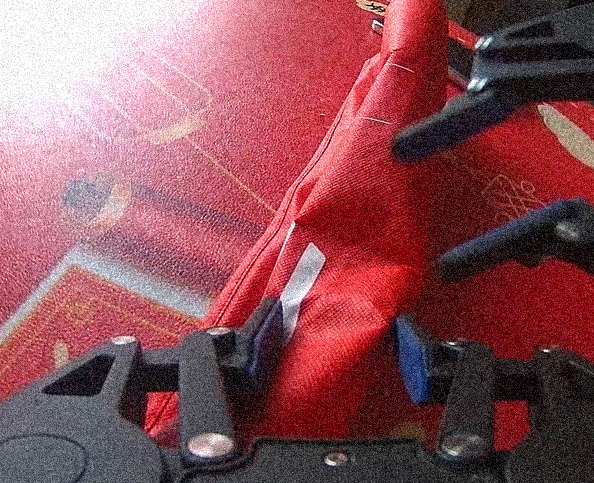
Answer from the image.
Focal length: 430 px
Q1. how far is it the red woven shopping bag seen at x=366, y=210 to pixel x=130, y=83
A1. Just about 0.206 m.

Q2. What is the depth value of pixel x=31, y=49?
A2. Its depth is about 0.296 m.

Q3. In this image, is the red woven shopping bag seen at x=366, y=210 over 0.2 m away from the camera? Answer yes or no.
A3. no

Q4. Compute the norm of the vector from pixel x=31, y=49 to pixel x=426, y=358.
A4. That's roughly 0.380 m.

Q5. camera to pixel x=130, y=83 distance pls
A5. Depth: 0.275 m.

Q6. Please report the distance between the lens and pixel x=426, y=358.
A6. About 0.098 m from the camera.

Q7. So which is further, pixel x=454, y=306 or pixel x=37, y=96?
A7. I'd go with pixel x=37, y=96.

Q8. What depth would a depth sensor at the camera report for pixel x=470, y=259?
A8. Roughly 0.136 m from the viewpoint.

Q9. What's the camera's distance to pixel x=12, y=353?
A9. 0.141 m from the camera.

